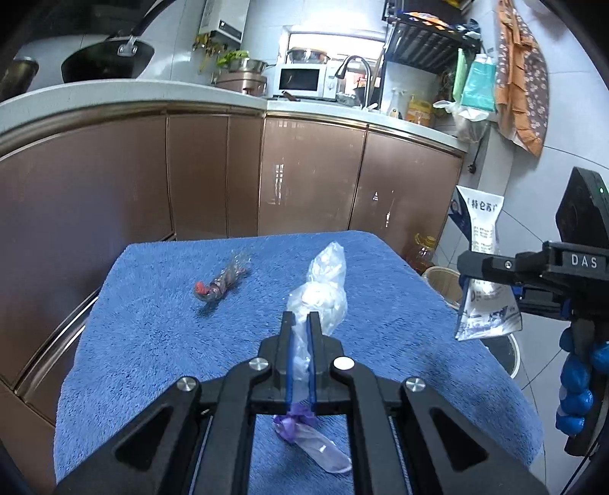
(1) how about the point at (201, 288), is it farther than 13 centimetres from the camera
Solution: yes
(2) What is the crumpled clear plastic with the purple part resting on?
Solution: It is on the blue towel-like cloth.
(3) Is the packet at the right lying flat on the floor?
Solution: No, a gripper is holding it
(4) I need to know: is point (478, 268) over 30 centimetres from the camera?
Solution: no
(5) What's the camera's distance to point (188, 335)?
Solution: 25.6 centimetres
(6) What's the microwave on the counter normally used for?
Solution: Heating food
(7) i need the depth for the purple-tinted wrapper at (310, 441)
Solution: 15.5 centimetres
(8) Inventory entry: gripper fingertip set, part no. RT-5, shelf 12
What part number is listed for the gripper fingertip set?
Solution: RT-5
